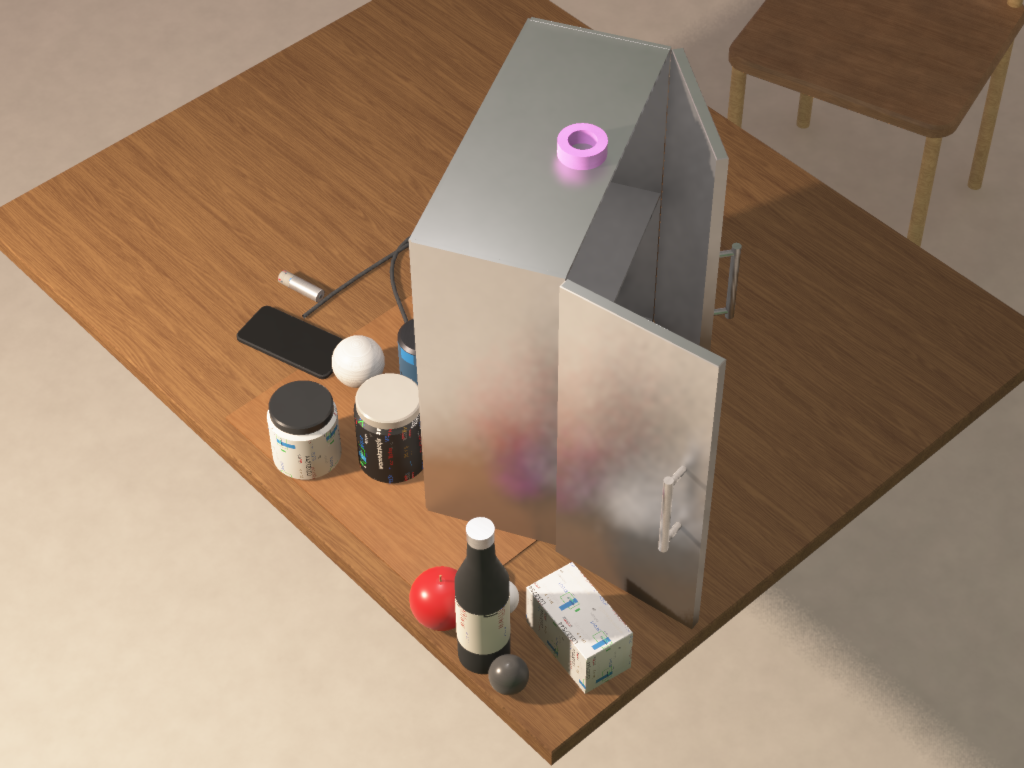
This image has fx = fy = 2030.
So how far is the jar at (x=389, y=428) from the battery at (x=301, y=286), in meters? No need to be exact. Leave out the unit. 0.4
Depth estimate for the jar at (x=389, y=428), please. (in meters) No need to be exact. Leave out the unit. 2.4
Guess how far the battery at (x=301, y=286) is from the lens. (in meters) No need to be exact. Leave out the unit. 2.7
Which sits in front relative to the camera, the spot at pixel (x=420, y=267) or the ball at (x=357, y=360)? spot at pixel (x=420, y=267)
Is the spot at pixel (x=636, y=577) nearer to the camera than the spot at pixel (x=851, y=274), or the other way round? spot at pixel (x=636, y=577)
